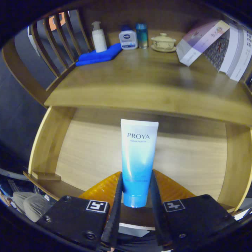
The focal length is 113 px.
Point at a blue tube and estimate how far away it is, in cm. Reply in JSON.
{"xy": [138, 161], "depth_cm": 11.5}
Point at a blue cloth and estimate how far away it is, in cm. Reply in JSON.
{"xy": [98, 55], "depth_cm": 27.5}
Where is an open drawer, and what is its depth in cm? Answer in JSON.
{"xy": [79, 154], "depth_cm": 26.7}
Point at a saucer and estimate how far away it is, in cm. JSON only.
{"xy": [163, 50], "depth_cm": 27.7}
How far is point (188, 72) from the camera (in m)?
0.221
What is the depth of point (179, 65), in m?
0.241
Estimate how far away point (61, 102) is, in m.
0.215
